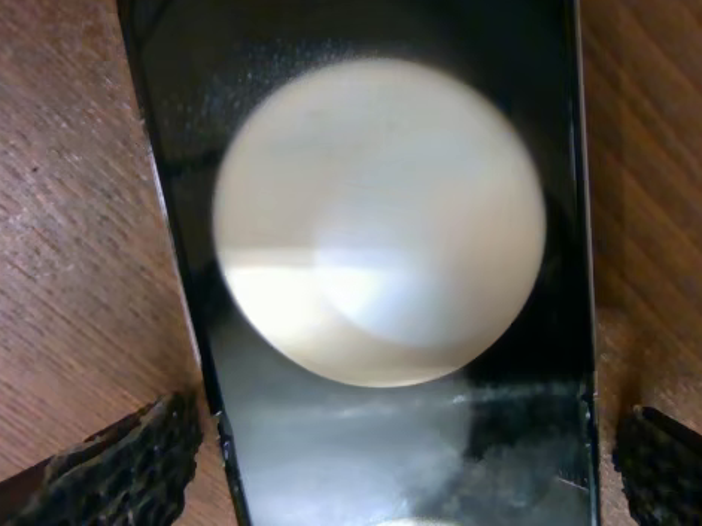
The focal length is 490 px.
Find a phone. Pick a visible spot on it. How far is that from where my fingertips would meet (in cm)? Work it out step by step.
Where the fingertips would meet: pixel (411, 429), depth ~ 9.5 cm
Phone: pixel (464, 450), depth ~ 9.8 cm
Forward = object depth - fingertip depth = 9.8 - 9.5 = 0.3 cm
Right of the fingertips ~ 1.1 cm
Down from the fingertips ~ 0.5 cm
Straight-line distance = sqrt(forward**2 + right**2 + down**2) = sqrt(0.3**2 + 1.1**2 + 0.5**2) = 1.2 cm
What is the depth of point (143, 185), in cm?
9.2
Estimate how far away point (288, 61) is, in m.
0.083
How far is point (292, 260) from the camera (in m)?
0.089
